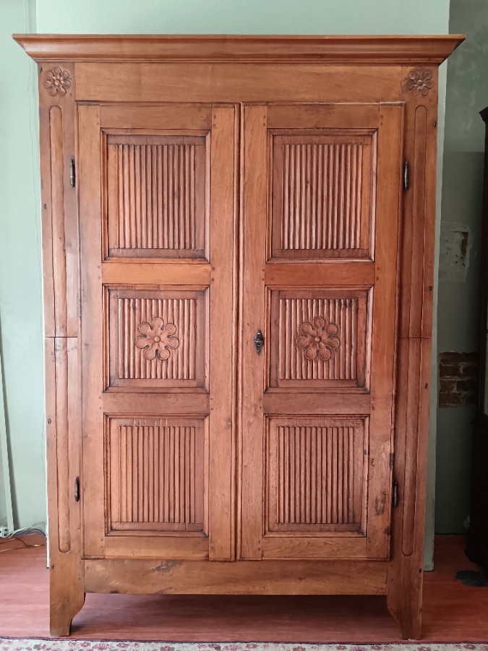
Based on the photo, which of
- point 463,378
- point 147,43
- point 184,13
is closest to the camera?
point 147,43

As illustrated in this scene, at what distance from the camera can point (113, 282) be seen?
6.75ft

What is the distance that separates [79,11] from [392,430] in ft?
7.70

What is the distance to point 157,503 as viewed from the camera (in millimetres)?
2123

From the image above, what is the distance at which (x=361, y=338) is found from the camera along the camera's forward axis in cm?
209

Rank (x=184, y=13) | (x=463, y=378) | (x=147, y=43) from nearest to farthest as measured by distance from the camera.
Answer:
(x=147, y=43)
(x=184, y=13)
(x=463, y=378)

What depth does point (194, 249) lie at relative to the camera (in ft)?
6.79

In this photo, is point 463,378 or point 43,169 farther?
point 463,378

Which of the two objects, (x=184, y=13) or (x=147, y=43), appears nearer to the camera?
(x=147, y=43)

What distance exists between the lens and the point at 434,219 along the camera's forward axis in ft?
6.65

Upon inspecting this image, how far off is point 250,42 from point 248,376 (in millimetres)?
1227

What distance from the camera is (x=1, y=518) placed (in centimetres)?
302

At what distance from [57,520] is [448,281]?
2294 mm

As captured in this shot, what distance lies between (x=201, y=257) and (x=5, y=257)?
1.42 m

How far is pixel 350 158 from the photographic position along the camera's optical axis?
2029 millimetres

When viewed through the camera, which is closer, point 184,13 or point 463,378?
point 184,13

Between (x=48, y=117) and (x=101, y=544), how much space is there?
65.2 inches

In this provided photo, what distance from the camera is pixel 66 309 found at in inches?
81.3

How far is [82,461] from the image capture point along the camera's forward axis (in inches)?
82.8

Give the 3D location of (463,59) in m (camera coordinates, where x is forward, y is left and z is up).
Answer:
(2.88, -1.18, 1.43)

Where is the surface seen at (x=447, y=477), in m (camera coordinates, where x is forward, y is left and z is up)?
(3.04, -1.15, -0.86)

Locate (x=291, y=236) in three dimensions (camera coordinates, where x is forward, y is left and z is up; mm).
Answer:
(2055, -183, 339)

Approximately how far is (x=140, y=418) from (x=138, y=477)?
0.23 m
